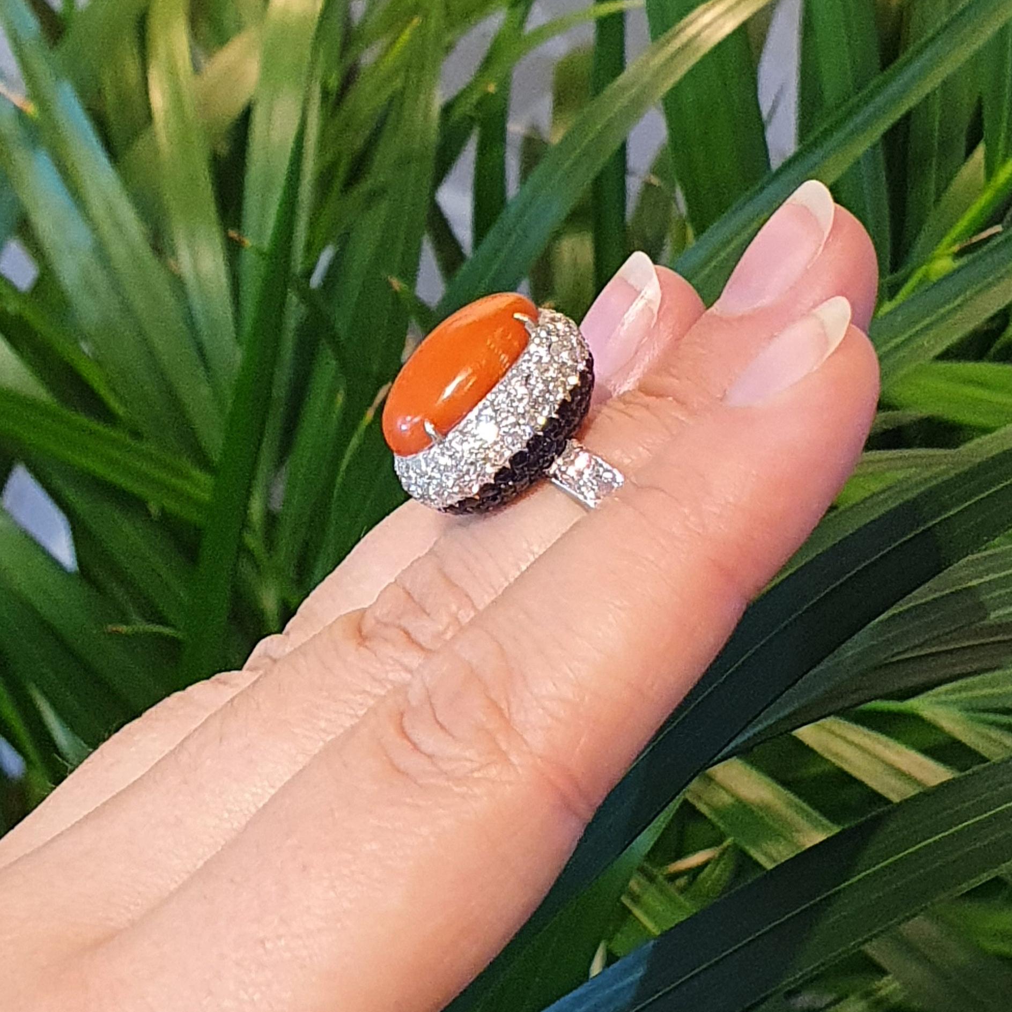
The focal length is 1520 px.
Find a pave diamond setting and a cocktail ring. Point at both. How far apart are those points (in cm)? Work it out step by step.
Pave diamond setting: pixel (508, 426), depth ≈ 13.7 cm
Cocktail ring: pixel (496, 410), depth ≈ 13.8 cm
Offset across the image ≈ 0.2 cm
Depth offset = 13.8 - 13.7 = 0.1 cm
Distance = √(offset across the image² + depth offset²) = √(0.2² + 0.1²) = 0.2 cm
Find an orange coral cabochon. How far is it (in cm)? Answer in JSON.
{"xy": [455, 370], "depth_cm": 13.9}
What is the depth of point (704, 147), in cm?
20.6
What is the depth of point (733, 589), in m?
0.123
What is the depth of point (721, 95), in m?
0.204
